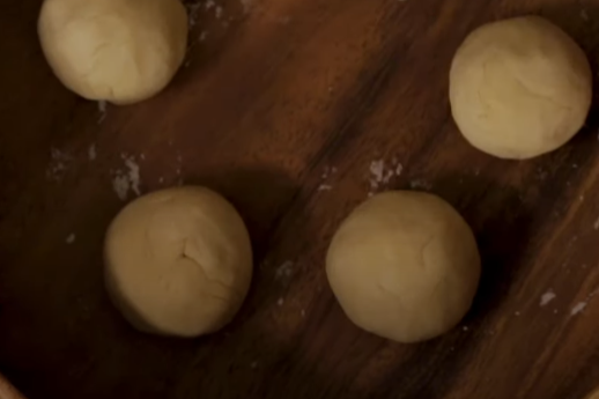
The point at column 490, row 74 lies at roughly 58.7 centimetres from the camera.
The photo places the dough ball located at column 405, row 266 at a depth of 57.8 centimetres.
The depth at the point at column 300, row 124 is 60.8 centimetres.
Relative to the camera, the point at column 431, row 5 sits at a depth of 61.6 centimetres.
